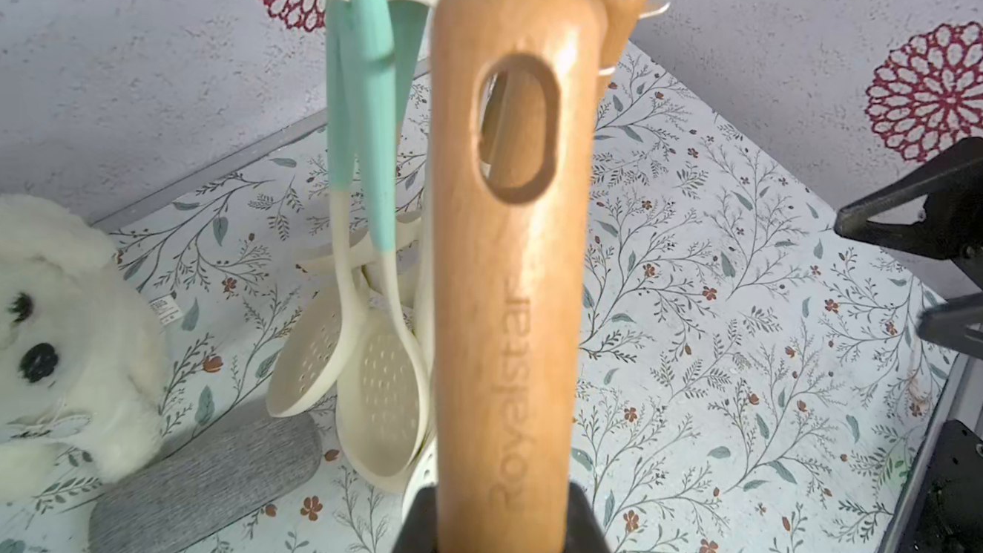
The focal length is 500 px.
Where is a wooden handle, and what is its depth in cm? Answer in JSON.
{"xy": [518, 9], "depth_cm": 5.3}
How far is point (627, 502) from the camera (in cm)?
44.4
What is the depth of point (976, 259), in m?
0.267
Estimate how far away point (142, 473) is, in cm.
37.0
